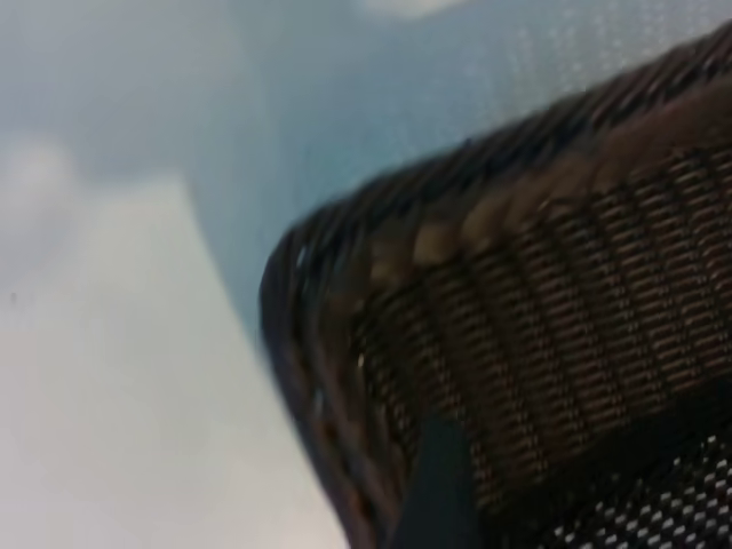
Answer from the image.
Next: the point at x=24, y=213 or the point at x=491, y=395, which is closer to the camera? point at x=24, y=213
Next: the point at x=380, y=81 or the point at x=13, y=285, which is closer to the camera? point at x=13, y=285
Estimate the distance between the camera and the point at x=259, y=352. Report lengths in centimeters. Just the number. 23.6
